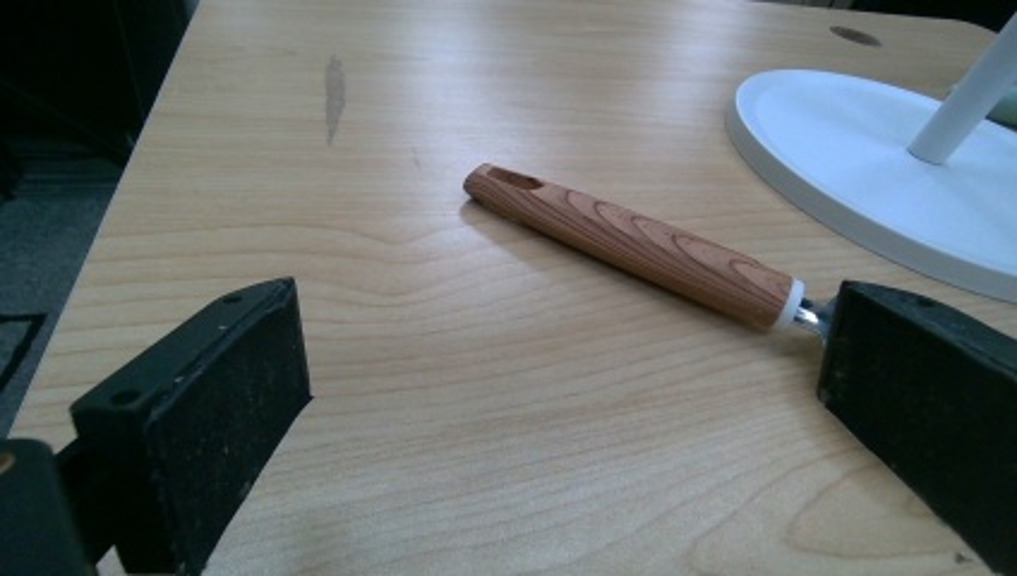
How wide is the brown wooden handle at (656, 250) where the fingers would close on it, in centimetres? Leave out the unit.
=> 1.9
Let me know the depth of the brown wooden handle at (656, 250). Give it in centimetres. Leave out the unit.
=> 17.2
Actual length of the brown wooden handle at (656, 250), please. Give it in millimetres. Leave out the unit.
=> 119
